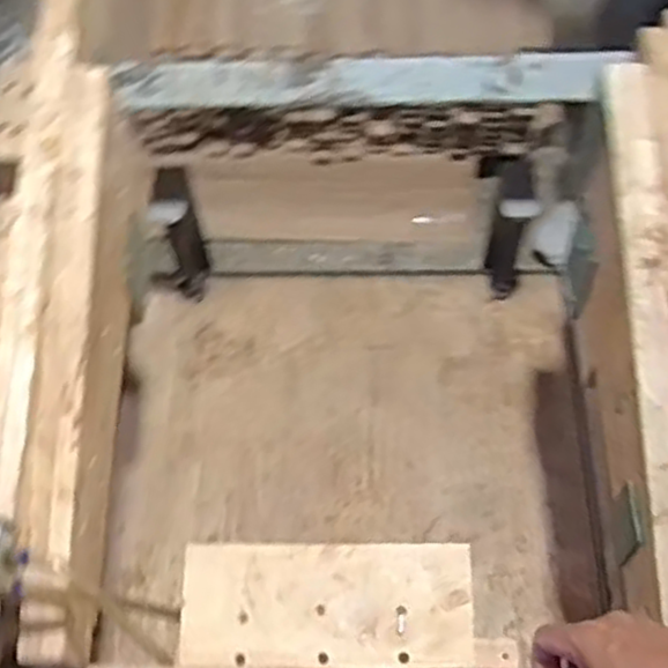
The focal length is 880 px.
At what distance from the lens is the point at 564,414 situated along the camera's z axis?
1.313 m

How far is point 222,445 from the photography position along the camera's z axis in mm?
1295

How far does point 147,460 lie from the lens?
1.302m

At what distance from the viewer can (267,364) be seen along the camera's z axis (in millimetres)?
1361

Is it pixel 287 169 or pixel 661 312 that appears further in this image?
pixel 287 169

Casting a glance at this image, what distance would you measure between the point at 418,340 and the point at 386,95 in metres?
0.431

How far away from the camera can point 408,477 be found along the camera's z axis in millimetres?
1260

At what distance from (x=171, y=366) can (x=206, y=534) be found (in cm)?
29.7

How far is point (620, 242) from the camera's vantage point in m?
0.833

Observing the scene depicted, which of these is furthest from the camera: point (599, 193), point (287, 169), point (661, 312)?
point (287, 169)

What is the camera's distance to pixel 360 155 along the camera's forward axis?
6.091 feet

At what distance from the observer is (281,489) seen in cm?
124.9

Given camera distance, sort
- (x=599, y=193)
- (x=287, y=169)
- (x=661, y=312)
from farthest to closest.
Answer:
(x=287, y=169)
(x=599, y=193)
(x=661, y=312)

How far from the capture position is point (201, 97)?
1148 mm

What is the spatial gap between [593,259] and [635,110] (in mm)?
146

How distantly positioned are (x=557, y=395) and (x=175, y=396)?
0.583 m

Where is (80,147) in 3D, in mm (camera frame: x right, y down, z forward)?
(-244, -175, 868)

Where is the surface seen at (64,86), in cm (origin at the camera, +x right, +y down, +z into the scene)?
(-26.2, -23.7, 88.6)

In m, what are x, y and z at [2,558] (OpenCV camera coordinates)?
(-0.264, 0.180, 0.680)

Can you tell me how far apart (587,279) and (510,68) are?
0.341 m

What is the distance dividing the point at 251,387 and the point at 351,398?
0.157m
